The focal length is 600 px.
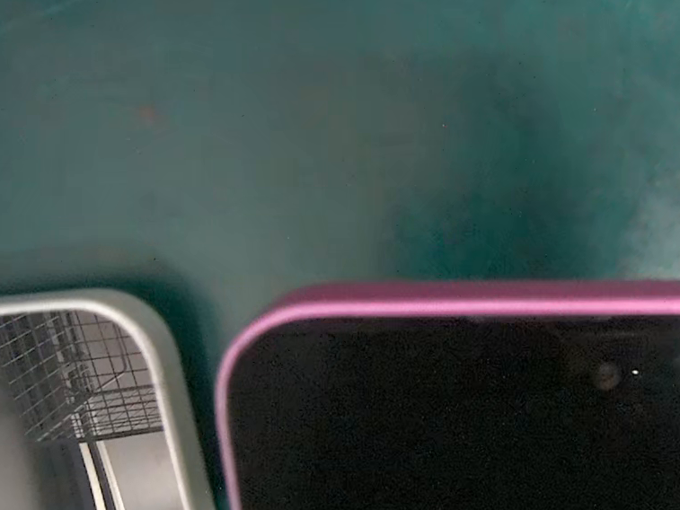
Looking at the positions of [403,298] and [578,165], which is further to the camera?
[578,165]

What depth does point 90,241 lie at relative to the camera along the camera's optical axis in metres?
0.127

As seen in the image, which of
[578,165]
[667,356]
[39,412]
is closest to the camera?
[667,356]

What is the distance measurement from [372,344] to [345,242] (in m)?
0.047

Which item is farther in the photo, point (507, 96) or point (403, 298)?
point (507, 96)

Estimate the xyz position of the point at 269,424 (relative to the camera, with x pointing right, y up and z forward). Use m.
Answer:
(-0.007, -0.018, 0.073)

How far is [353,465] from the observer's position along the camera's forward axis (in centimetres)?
7.3

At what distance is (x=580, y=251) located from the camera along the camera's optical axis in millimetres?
103

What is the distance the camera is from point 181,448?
0.121 metres

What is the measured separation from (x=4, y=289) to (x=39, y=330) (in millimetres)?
15

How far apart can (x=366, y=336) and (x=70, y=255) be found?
0.078m

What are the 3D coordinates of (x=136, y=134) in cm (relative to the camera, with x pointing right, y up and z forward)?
(-3.2, 1.9, 12.0)

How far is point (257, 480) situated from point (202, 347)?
5.3cm

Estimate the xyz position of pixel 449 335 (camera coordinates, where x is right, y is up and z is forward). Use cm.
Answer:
(1.2, -0.8, 6.7)

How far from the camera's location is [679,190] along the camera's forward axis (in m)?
0.096

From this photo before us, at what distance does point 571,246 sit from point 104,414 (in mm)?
88

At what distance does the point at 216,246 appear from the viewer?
121 millimetres

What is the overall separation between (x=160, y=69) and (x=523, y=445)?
86 millimetres

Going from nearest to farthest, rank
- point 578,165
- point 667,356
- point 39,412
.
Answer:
point 667,356
point 578,165
point 39,412

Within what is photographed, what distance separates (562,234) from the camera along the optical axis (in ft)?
0.339

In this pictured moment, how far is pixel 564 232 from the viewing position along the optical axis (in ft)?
0.339

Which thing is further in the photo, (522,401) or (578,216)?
(578,216)

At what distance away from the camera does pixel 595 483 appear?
0.067 m
